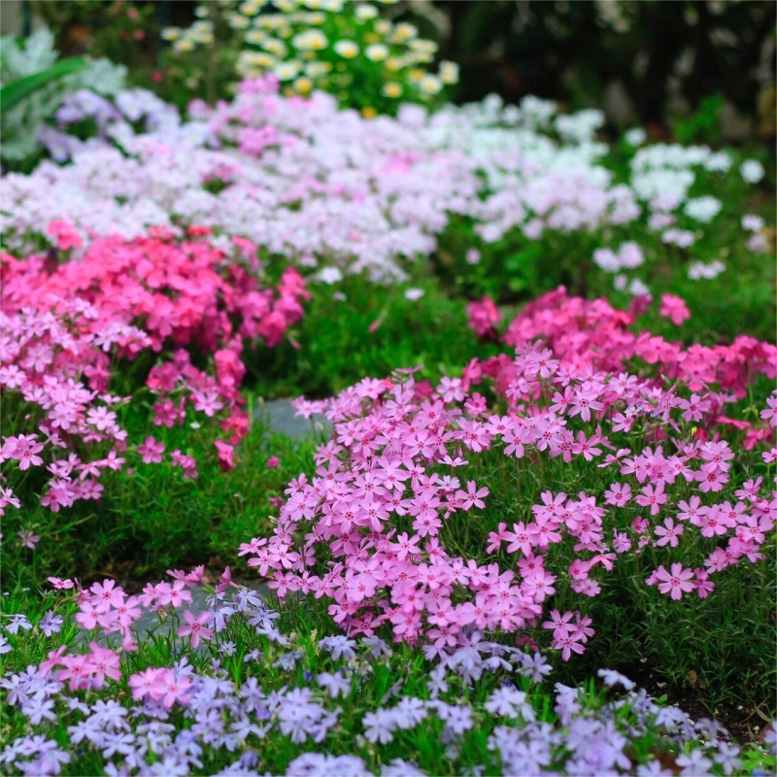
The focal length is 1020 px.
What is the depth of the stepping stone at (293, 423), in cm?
366.2
